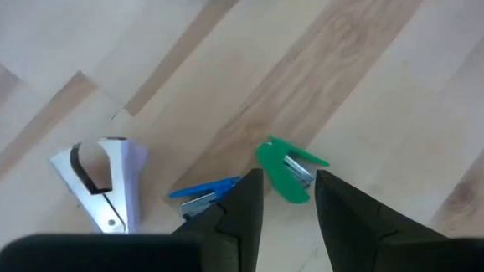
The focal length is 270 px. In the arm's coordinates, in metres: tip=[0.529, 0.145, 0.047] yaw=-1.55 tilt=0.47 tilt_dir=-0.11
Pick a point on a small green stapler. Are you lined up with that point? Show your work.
Small green stapler: pixel (284, 170)
Spot straight below the gripper: (277, 174)
Offset right in the picture ≈ 0.004 m
Offset up in the picture ≈ 0.002 m
Picture right, in the arm's axes = (cos(yaw), sin(yaw)) = (cos(-1.55), sin(-1.55)) = (0.021, -1.000)
Picture up, in the arm's axes = (-sin(yaw), cos(yaw)) = (1.000, 0.021)
Move = offset right · picture right + offset up · picture up = 0.004 · (0.021, -1.000) + 0.002 · (1.000, 0.021) = (0.002, -0.004) m
New position = tip + move = (0.529, 0.145) + (0.002, -0.004) = (0.531, 0.141) m
Length of the move = √(0.002² + (-0.004)²) = 0.004 m
Lined up (within 0.02 m)? 0.004 < 0.02, so yes
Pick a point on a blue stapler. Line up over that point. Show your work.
Blue stapler: pixel (201, 194)
Spot straight below the gripper: (277, 174)
Offset right in the picture ≈ -0.043 m
Offset up in the picture ≈ -0.012 m
Picture right, in the arm's axes = (cos(yaw), sin(yaw)) = (cos(-1.55), sin(-1.55)) = (0.021, -1.000)
Picture up, in the arm's axes = (-sin(yaw), cos(yaw)) = (1.000, 0.021)
Move = offset right · picture right + offset up · picture up = -0.043 · (0.021, -1.000) + (-0.012) · (1.000, 0.021) = (-0.013, 0.043) m
New position = tip + move = (0.529, 0.145) + (-0.013, 0.043) = (0.516, 0.188) m
Length of the move = √((-0.013)² + 0.043²) = 0.045 m
Lined up already (within 0.02 m)? 0.045 ≥ 0.02, so no
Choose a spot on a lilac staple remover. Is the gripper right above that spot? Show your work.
Lilac staple remover: pixel (121, 179)
Spot straight below the gripper: (277, 174)
Offset right in the picture ≈ -0.082 m
Offset up in the picture ≈ -0.002 m
Picture right, in the arm's axes = (cos(yaw), sin(yaw)) = (cos(-1.55), sin(-1.55)) = (0.021, -1.000)
Picture up, in the arm's axes = (-sin(yaw), cos(yaw)) = (1.000, 0.021)
Move = offset right · picture right + offset up · picture up = -0.082 · (0.021, -1.000) + (-0.002) · (1.000, 0.021) = (-0.004, 0.082) m
New position = tip + move = (0.529, 0.145) + (-0.004, 0.082) = (0.525, 0.227) m
Length of the move = √((-0.004)² + 0.082²) = 0.082 m
Lined up (within 0.02 m)? 0.082 ≥ 0.02, so no
